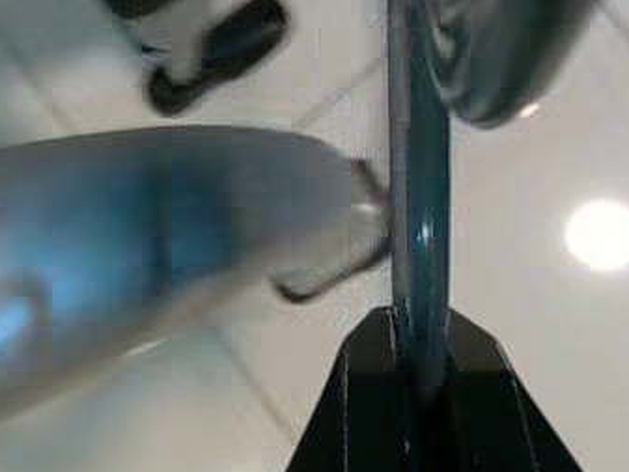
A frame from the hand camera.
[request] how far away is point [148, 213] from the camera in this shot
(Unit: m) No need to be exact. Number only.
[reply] 0.25
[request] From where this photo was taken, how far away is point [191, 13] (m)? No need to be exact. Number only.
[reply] 0.59
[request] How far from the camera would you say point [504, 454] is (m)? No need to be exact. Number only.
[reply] 0.07
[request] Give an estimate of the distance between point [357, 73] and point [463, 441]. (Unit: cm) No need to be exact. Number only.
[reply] 74
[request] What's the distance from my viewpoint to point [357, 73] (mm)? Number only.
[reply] 787
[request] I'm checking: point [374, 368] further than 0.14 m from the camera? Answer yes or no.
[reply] No
